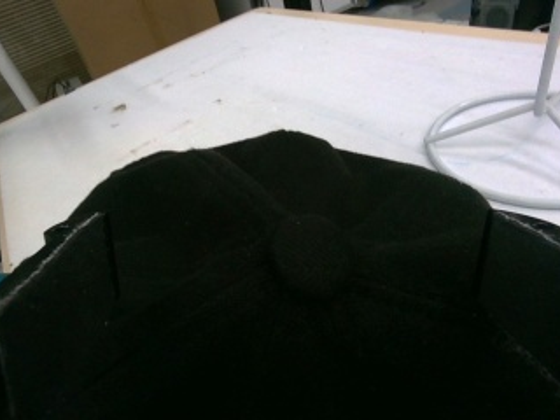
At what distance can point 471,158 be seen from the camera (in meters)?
0.271

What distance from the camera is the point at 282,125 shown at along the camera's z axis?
367mm

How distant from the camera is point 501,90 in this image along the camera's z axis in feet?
1.086

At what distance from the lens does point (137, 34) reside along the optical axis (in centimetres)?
187.2

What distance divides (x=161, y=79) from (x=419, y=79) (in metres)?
0.361

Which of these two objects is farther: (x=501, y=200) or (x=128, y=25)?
(x=128, y=25)

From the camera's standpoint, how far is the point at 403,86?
1.221 ft

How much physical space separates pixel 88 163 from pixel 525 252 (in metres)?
0.412

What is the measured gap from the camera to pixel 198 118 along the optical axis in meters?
0.421

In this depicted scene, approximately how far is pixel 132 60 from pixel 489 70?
6.374 feet

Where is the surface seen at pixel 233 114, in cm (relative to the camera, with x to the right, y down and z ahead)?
(-5.1, -10.3, 40.8)

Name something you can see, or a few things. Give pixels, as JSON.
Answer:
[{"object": "top button", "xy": [312, 245]}]

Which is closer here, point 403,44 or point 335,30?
point 403,44

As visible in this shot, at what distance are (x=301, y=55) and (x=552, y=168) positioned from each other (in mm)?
339

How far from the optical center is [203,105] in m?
0.443

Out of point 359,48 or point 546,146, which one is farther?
point 359,48

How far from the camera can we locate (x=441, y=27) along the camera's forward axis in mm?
467

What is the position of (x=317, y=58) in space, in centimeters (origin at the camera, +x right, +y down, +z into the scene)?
(4.6, -18.8, 47.6)
